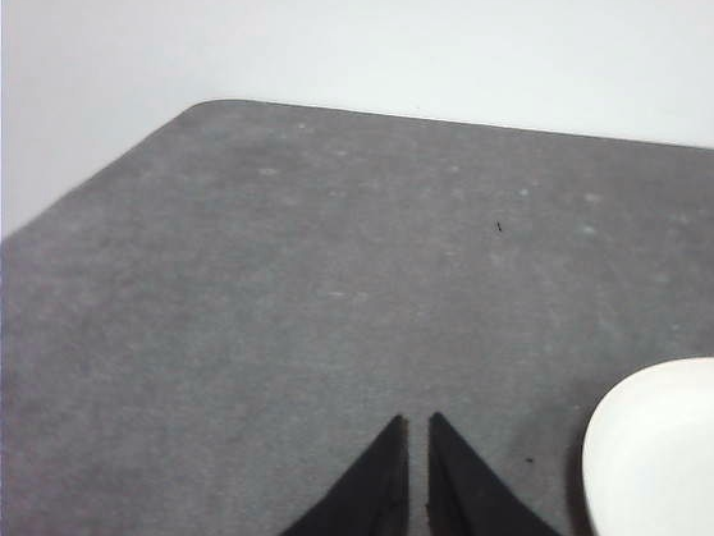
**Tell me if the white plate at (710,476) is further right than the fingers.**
yep

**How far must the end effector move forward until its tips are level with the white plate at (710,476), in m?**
0.124

